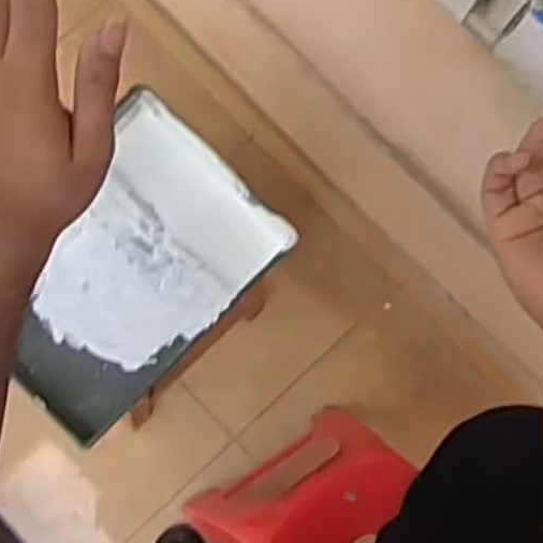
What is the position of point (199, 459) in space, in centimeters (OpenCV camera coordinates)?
(-14.1, 36.6, 161.2)

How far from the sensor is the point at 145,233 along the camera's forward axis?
1.104m

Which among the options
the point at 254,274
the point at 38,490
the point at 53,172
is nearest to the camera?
the point at 53,172

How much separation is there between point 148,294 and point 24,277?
0.652m

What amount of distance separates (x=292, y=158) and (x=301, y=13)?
0.343 m

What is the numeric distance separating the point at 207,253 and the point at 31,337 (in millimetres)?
253

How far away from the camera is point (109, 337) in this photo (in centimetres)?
108.2

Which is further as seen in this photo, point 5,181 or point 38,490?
point 38,490

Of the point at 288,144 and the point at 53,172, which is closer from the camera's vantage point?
the point at 53,172

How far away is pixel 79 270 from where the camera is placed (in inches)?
42.84

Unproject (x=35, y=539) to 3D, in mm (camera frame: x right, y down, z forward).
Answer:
(-438, 498, 1516)

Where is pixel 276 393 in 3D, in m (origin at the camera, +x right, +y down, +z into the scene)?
(0.009, 0.242, 1.658)

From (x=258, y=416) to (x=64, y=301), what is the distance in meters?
0.627

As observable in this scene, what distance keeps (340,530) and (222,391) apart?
0.564 m

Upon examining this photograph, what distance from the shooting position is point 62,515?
1541 millimetres

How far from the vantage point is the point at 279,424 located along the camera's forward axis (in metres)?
1.595

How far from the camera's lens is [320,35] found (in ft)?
4.534

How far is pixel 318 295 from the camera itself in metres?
1.652

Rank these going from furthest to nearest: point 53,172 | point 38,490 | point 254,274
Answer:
point 38,490
point 254,274
point 53,172

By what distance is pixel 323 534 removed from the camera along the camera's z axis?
1.118 meters

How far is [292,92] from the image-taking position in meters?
1.521

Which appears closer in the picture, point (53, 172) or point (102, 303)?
point (53, 172)

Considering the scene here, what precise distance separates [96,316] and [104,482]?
1.991 ft
